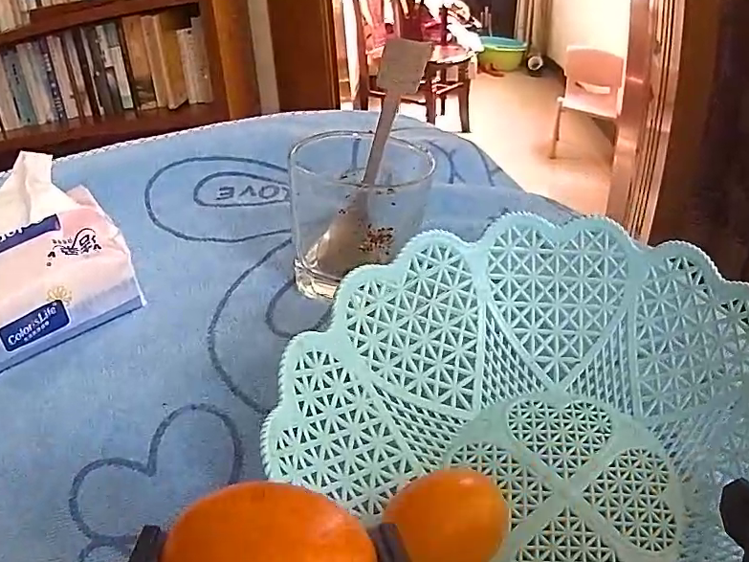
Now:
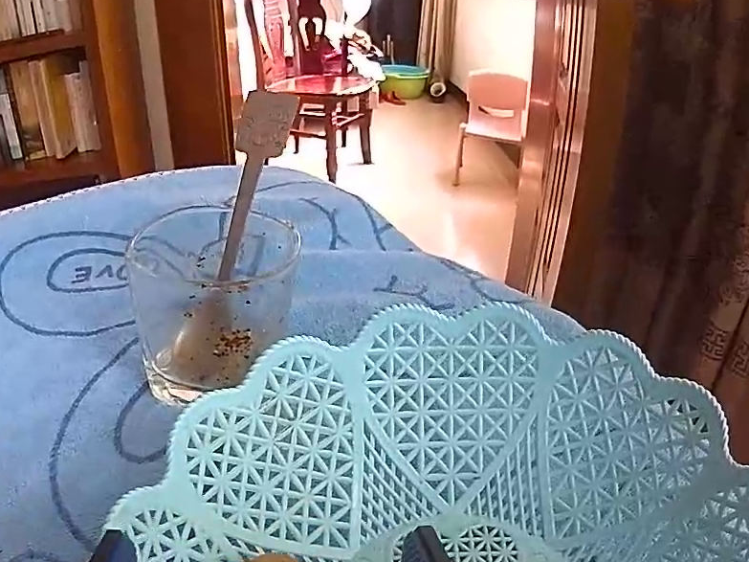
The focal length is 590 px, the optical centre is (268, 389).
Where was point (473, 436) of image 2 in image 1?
[575, 326]
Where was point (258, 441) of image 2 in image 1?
[402, 312]
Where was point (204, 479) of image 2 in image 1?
[358, 335]
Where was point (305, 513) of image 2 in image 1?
[437, 378]
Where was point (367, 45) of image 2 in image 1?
[466, 15]
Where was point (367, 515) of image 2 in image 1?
[487, 385]
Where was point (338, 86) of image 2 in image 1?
[437, 54]
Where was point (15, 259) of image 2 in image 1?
[162, 178]
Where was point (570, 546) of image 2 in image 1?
[655, 423]
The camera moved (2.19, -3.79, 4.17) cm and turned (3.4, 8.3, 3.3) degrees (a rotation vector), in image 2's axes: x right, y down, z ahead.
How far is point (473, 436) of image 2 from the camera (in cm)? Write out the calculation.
In image 1: (575, 326)
Lens distortion: too large to triangulate
Estimated depth ≈ 21.1 cm
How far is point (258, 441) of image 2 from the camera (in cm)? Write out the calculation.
In image 1: (402, 312)
Lens distortion: small
With the camera's turn undone = (402, 312) rotated by (-3.4, -8.3, -3.3) degrees = (310, 344)
Shift in y = 344 − 441 = -97 px
Pixels from centre = 344 − 389 = -45 px
Depth = (focal length × move down − pixels from centre × move ahead) / shift = (590 × (-3.79) − (-45) × 4.17) / (-97) = (-2236.1 − (-187.65)) / (-97) = -2048.45 / (-97) = 21.1 cm
